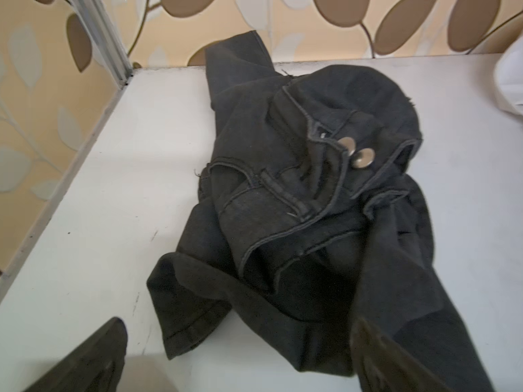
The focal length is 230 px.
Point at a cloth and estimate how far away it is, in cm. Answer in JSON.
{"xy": [306, 243], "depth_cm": 17.9}
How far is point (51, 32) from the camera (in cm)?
34.8
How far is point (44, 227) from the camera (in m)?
0.279
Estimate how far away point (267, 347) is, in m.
0.194
